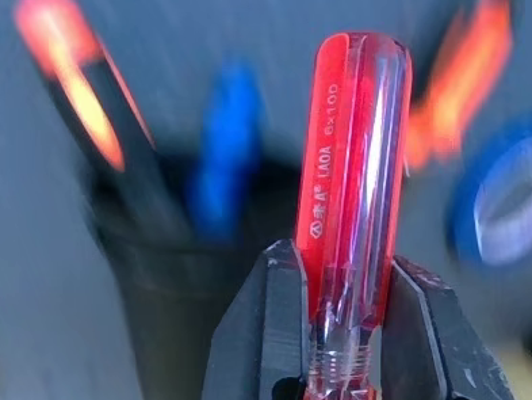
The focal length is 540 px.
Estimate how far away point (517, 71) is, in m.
0.322
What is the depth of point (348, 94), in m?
0.120
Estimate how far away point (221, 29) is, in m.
0.233
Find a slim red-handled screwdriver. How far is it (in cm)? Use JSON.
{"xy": [349, 185], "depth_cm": 11.9}
